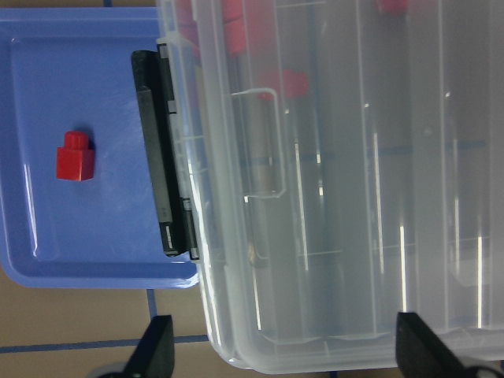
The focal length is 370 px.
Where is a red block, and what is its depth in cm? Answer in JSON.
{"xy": [74, 157], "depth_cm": 43.0}
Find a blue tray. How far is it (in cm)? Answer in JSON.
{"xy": [87, 234], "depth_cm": 47.5}
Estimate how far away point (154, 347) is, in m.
0.120
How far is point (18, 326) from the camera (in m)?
0.498
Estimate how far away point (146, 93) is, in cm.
30.2
